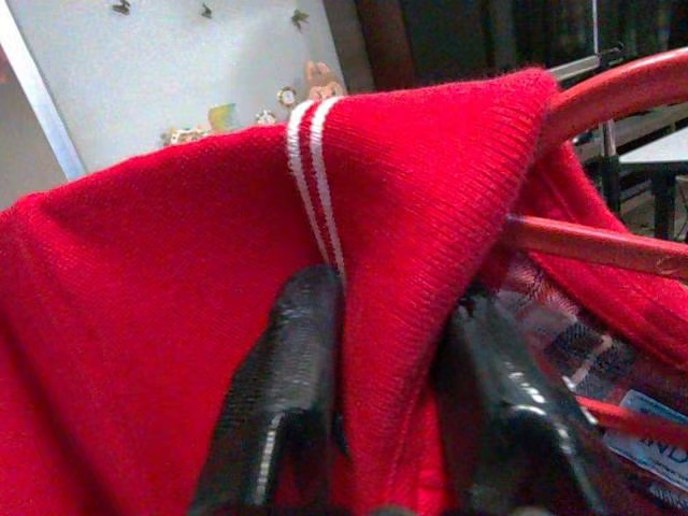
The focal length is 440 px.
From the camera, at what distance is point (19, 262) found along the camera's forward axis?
108 millimetres

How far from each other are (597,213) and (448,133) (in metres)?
0.035

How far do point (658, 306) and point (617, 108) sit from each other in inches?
1.69

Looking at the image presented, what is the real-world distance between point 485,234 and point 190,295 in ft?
0.240

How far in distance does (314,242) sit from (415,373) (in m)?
0.037

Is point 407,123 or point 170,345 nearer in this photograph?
point 407,123

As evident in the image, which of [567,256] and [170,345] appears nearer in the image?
[567,256]

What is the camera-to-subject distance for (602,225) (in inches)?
3.28

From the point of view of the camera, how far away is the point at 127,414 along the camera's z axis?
0.123 m

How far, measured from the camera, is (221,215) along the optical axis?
0.098 meters

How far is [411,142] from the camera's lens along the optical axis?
2.84 inches

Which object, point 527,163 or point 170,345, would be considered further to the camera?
point 170,345

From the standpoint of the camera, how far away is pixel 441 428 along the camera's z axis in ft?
0.234

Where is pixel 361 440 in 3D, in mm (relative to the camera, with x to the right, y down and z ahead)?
(2, 32, 76)

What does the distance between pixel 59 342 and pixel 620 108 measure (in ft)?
0.445

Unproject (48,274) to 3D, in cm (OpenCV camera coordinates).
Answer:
(-7.4, 0.4, 10.7)

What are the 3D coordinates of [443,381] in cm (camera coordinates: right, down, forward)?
(1.5, 2.0, 7.0)

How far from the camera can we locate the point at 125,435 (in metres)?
0.126

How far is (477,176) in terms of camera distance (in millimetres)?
67

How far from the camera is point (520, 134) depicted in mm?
68

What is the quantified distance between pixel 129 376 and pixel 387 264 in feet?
0.280
